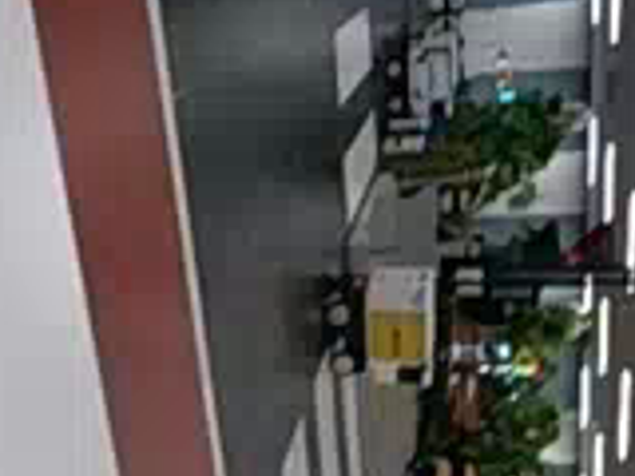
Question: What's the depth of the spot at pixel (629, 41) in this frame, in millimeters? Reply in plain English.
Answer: The spot at pixel (629, 41) lies at roughly 11266 millimeters from the camera.

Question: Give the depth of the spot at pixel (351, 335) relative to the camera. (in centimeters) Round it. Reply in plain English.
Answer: The spot at pixel (351, 335) sits 597 centimeters from the camera.

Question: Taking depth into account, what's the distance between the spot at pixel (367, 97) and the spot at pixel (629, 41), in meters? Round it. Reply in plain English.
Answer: Taking depth into account, the spot at pixel (367, 97) and the spot at pixel (629, 41) are 4.68 meters apart.

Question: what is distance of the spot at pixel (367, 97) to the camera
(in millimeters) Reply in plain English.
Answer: From where the picture was taken, the spot at pixel (367, 97) is about 8025 millimeters away.

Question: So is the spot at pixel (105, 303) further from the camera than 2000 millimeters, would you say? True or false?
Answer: True

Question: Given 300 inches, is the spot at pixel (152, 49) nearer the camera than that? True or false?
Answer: True

